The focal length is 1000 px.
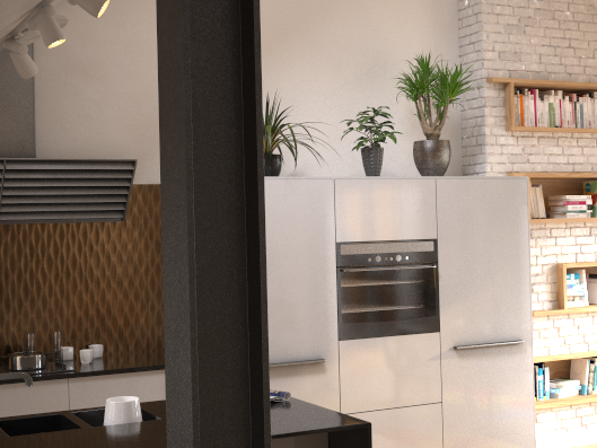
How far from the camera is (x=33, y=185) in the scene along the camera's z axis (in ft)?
19.1

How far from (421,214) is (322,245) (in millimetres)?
739

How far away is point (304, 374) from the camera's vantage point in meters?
5.98

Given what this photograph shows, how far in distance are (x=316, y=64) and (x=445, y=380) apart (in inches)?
91.4

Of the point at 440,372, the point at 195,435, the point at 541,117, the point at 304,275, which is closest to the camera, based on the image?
the point at 195,435

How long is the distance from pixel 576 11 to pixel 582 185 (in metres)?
1.38

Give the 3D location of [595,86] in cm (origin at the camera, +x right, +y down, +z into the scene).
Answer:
(226, -105, 759)

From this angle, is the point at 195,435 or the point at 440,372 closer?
the point at 195,435

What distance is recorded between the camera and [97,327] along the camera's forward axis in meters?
6.23

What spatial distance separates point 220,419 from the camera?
5.55 ft

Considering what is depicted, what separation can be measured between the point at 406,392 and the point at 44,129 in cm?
277

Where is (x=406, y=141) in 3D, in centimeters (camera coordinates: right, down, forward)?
(79, -60, 725)

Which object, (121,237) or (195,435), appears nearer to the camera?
(195,435)

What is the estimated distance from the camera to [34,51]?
239 inches

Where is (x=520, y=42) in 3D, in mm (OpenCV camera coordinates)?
(1646, -1345, 7363)

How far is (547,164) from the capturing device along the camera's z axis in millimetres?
7464

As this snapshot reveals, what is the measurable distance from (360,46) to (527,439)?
9.66ft

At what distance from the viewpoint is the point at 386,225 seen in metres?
6.25

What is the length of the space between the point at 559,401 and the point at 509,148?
1915 millimetres

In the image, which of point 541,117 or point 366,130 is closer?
point 366,130

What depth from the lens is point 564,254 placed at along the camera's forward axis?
752 cm

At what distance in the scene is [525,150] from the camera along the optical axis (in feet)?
24.2

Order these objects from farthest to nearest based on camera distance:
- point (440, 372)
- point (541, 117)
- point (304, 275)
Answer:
point (541, 117)
point (440, 372)
point (304, 275)
